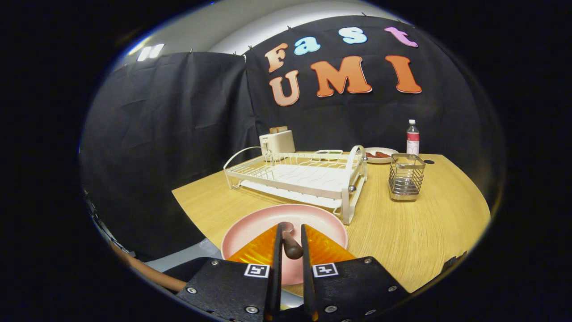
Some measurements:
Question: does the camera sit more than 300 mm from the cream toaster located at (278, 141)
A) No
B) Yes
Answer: B

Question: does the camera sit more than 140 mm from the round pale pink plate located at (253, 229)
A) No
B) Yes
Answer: B

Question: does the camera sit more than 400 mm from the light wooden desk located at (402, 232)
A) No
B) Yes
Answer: A

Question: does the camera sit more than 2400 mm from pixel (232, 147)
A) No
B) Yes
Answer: A

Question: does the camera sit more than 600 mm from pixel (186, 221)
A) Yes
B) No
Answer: A

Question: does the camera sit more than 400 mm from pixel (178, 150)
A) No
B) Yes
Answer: B

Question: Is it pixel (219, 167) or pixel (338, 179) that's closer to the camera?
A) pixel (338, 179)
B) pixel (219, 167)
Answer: A

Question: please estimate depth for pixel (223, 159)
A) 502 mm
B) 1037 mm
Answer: B

